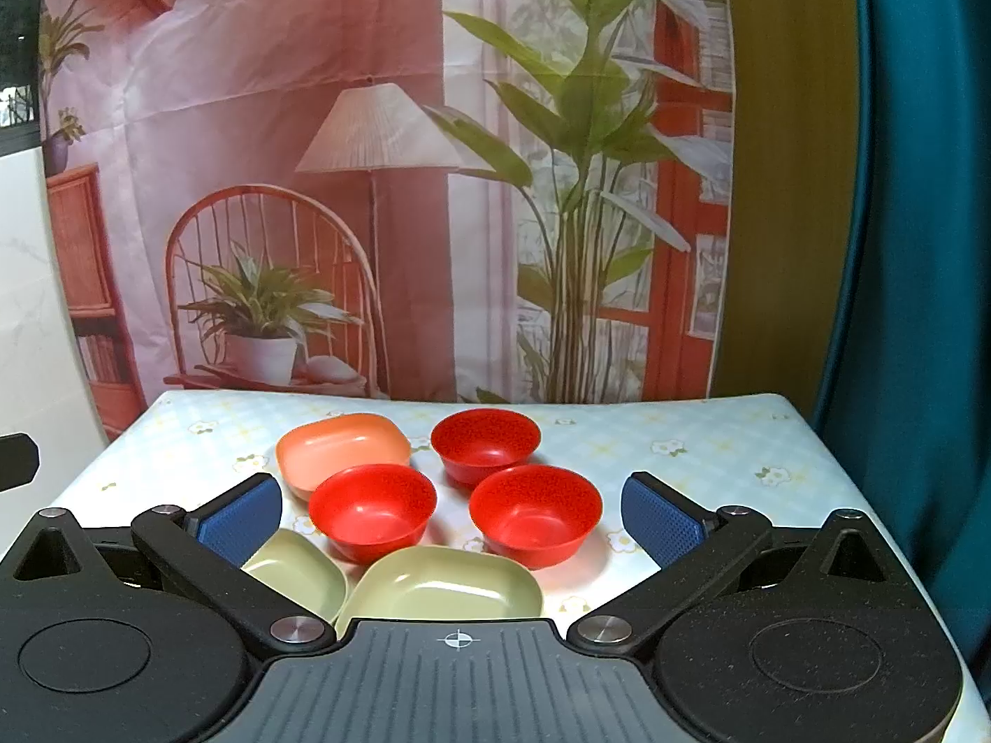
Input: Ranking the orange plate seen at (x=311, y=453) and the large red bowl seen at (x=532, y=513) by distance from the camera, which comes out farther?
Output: the orange plate
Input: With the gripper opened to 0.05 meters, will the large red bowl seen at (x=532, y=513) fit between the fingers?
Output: nope
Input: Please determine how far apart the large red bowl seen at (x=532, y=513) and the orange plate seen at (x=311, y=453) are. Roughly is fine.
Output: 27 centimeters
